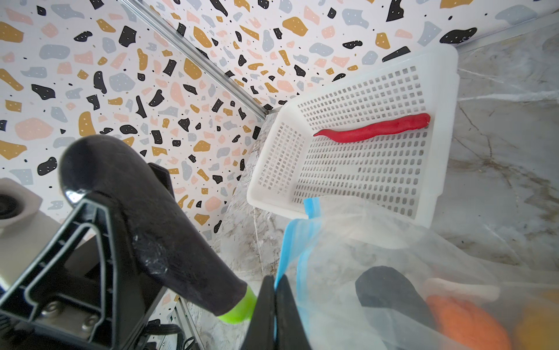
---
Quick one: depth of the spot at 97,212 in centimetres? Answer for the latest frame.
9.7 centimetres.

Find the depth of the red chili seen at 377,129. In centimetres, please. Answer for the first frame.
37.3 centimetres.

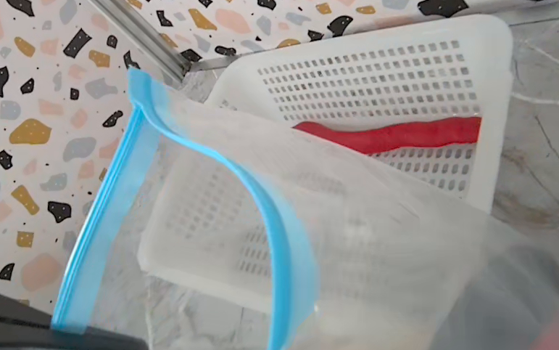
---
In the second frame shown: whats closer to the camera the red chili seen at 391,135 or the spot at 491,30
The spot at 491,30.

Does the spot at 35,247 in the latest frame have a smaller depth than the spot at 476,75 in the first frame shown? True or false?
False.

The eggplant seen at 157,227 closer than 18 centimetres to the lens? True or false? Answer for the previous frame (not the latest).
True.

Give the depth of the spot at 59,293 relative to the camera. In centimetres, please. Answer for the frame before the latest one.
10.5 centimetres.

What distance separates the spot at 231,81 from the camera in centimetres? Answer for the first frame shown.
75.3 centimetres.

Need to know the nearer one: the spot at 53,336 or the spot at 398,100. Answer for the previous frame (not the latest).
The spot at 53,336.

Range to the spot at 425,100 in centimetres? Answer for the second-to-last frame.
31.4 centimetres.

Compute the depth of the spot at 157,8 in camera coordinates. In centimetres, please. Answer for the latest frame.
80.9 centimetres.

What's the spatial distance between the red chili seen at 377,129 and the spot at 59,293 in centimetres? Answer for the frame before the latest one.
43.3 centimetres.

